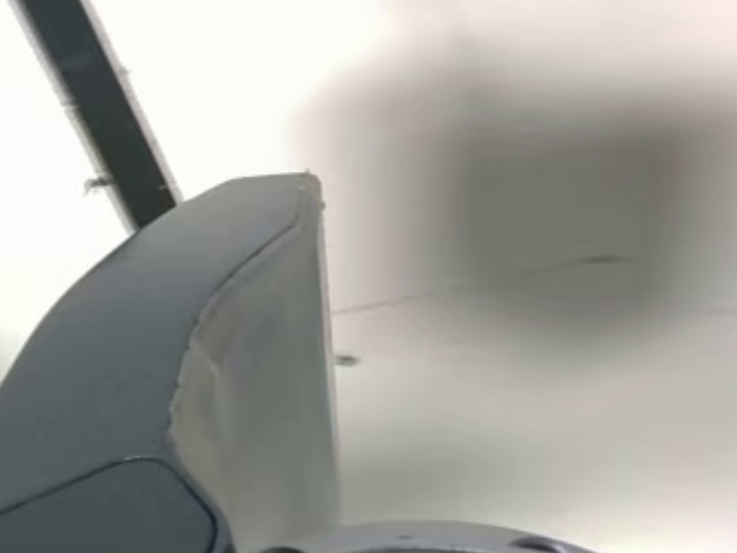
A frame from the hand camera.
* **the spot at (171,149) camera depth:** 25.1 cm
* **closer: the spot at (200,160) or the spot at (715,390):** The spot at (200,160)
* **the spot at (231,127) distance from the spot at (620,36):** 10.9 cm
